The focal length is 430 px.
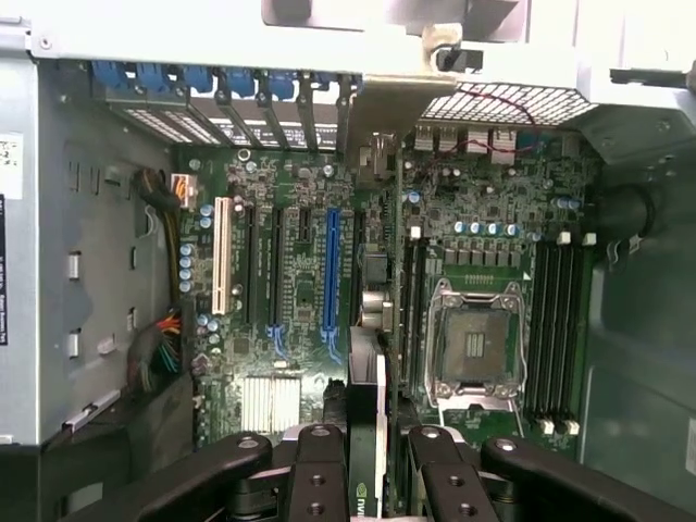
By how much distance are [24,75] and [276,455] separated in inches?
7.21

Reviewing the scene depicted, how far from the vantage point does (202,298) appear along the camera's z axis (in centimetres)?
32.4

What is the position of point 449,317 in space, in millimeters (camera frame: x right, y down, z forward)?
(80, 40, 334)

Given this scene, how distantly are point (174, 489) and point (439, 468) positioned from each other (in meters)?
0.053

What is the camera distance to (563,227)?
0.332 m

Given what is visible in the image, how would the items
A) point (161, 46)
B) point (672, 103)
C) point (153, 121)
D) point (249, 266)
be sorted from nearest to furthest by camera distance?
point (161, 46) < point (672, 103) < point (153, 121) < point (249, 266)

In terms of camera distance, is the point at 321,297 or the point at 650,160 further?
the point at 321,297

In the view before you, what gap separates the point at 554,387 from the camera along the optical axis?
13.31 inches

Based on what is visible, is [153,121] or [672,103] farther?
[153,121]

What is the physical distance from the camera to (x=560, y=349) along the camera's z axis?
336 millimetres

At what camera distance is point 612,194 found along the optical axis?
31.3cm

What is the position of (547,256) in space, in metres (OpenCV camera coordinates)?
(0.156, -0.008, 0.333)

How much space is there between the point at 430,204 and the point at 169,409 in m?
0.232

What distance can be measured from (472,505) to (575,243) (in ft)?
0.982

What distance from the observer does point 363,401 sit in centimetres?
12.6

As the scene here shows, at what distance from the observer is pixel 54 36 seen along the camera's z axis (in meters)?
0.169

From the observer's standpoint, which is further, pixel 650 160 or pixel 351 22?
pixel 351 22

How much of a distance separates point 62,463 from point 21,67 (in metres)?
0.172

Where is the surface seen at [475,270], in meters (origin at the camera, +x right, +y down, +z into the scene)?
(0.100, 0.003, 0.333)

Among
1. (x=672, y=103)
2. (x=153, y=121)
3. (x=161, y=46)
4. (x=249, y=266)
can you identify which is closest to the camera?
(x=161, y=46)

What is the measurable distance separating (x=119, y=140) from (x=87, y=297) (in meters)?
0.090

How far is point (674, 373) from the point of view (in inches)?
9.94

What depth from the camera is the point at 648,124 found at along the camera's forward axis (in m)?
0.223
